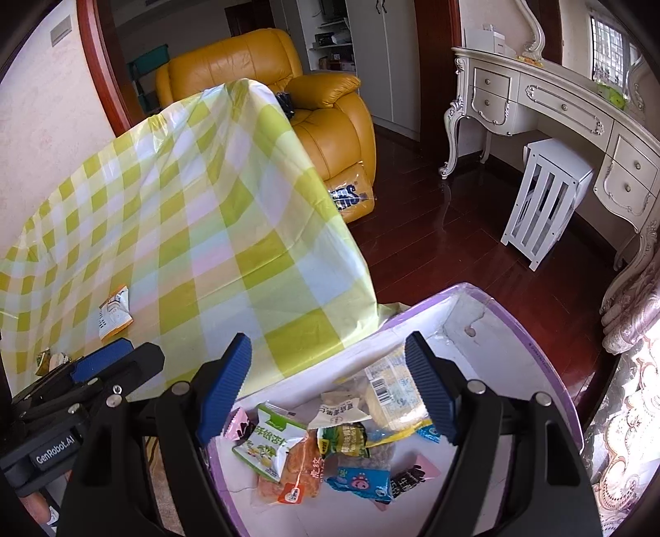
Give an estimate of the distance between the box at (505, 351) and point (279, 289). Round it. Answer in a sentence.
The real-world distance between the box at (505, 351) and point (279, 289) is approximately 25 cm.
How far from the camera would you say the box at (505, 351) is? Round it. Answer in a sentence.
From the lens, the box at (505, 351) is about 22 cm away.
In this picture, how far from the camera is point (377, 239)? Round it. Answer in a sentence.
The range from the camera to point (377, 239) is 110 cm.
Camera-to-point (251, 191) range? Round it. Answer in a sentence.
The range from the camera to point (251, 191) is 30 cm.
